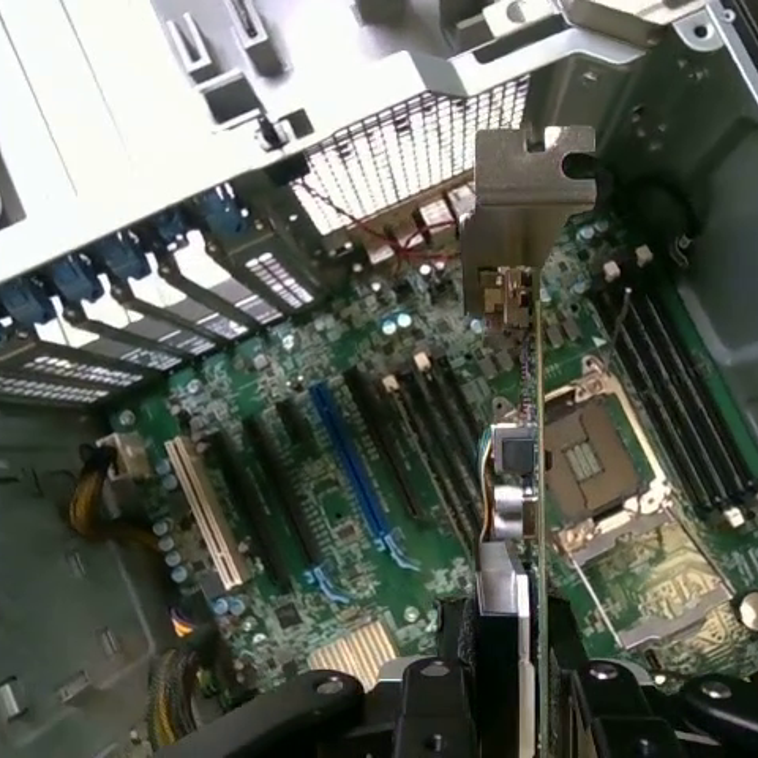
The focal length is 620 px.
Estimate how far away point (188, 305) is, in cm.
27.9
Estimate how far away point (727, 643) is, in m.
0.335
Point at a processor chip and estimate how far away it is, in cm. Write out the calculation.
Location: (591, 474)
Opposite edges: (564, 396), (604, 511)
Size in the image = √((604 − 564)² + (511 − 396)²) = 122 px
True size ≈ 6.6 cm
Depth = focal length × true size ÷ size in the image = 620 × 6.6 ÷ 122 = 33.5 cm
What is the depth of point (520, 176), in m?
0.108
